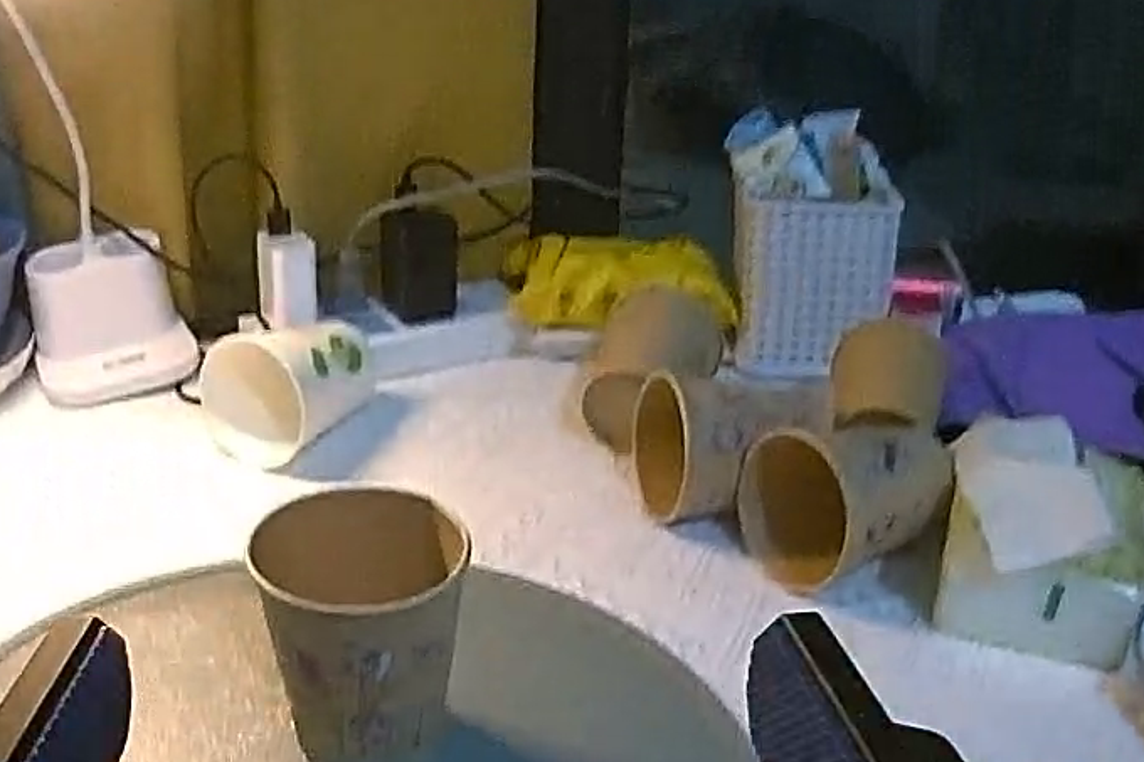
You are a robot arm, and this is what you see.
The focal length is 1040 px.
Would you mind estimating how wide the paper cup is (centimetres)? -> around 6.1 centimetres
What would a ruler say the paper cup is, lengthwise (centimetres)? -> around 9.4 centimetres
